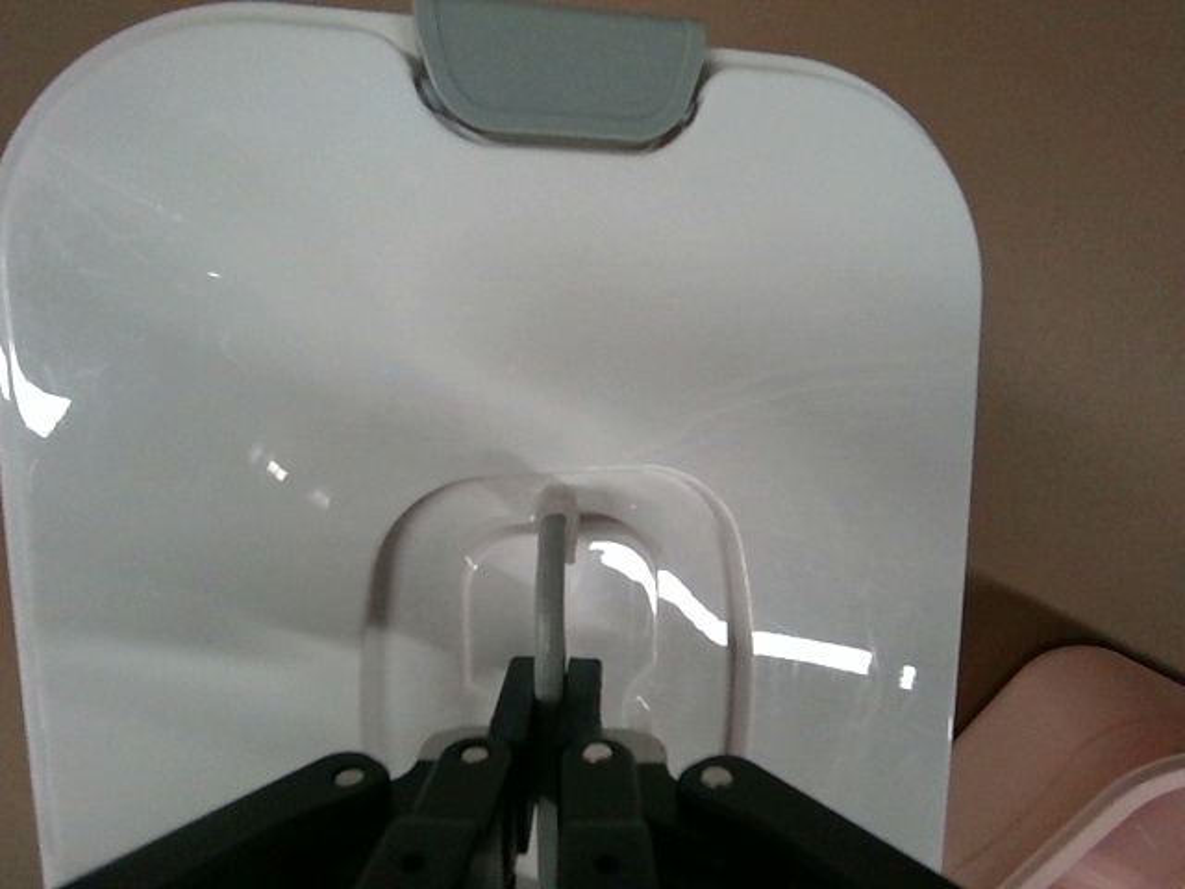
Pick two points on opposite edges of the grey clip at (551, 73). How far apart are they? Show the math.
Real size ≈ 5.6 cm
Edges: (424, 62), (696, 87)
Size in the image = √((696 − 424)² + (87 − 62)²) = 273 px
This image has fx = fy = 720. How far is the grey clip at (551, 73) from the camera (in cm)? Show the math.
Distance = focal length × real size / size in the image = 720 × 5.6 / 273 = 14.8 cm
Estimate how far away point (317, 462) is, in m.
0.160
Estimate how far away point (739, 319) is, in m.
0.164
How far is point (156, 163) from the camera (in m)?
0.146
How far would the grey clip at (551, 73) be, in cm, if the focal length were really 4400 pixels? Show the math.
Distance = focal length × real size / size in the image = 4400 × 5.6 / 273 = 90.3 cm
